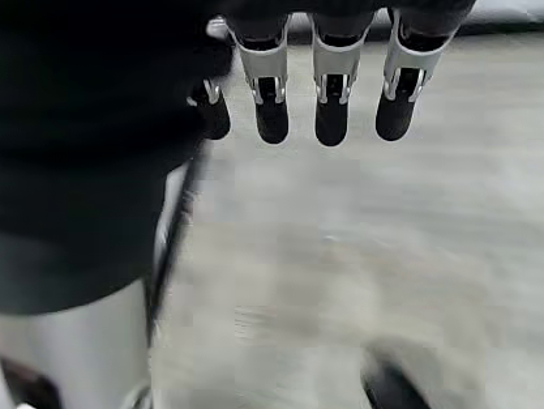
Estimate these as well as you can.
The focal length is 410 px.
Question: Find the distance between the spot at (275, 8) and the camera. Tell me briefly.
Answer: Looks like 8.7 cm.

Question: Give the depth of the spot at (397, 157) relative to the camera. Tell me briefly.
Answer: That's 70.1 cm.

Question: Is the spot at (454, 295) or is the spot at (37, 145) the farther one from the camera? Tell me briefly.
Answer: I think the spot at (454, 295).

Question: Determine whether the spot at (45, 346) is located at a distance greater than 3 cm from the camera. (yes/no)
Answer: Yes

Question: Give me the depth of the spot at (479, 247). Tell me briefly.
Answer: 59.9 cm from the camera.

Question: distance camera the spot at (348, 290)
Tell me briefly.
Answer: It's 64.7 cm away.

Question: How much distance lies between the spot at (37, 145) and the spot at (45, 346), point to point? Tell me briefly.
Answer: Somewhere around 4.8 cm.

